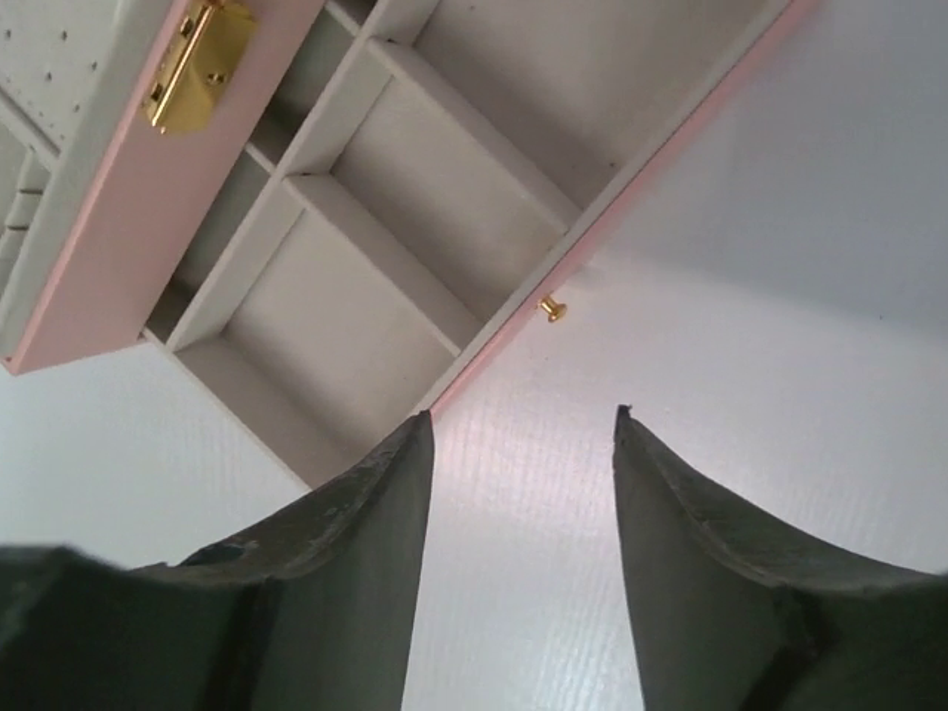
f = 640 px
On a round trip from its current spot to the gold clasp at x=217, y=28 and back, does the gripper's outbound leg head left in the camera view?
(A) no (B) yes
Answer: (B) yes
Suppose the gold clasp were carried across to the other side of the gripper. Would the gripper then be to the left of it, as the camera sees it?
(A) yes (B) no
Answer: (A) yes
